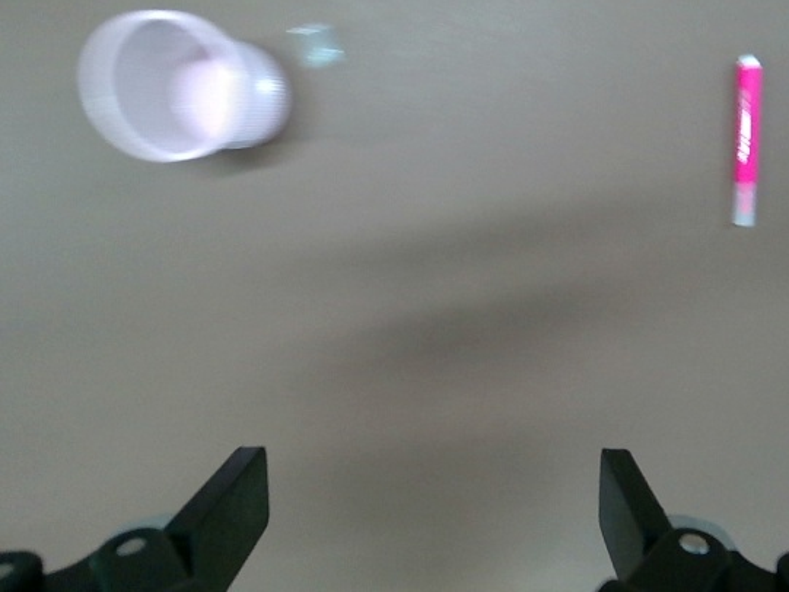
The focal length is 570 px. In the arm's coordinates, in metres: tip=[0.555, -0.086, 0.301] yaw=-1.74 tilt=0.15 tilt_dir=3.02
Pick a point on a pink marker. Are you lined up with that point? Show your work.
Pink marker: at (747, 67)
Spot straight below the gripper: (455, 234)
Offset right in the picture ≈ 0.228 m
Offset up in the picture ≈ 0.126 m
Picture right, in the arm's axes = (cos(yaw), sin(yaw)) = (cos(-1.74), sin(-1.74)) = (-0.168, -0.986)
Picture up, in the arm's axes = (-sin(yaw), cos(yaw)) = (0.986, -0.168)
Move = offset right × picture right + offset up × picture up = 0.228 × (-0.168, -0.986) + 0.126 × (0.986, -0.168) = (0.086, -0.246) m
Goal = tip + move = (0.555, -0.086) + (0.086, -0.246) = (0.641, -0.332) m
Distance to move = √(0.086² + (-0.246)²) = 0.261 m
Lined up (within 0.02 m)? 0.261 ≥ 0.02, so no
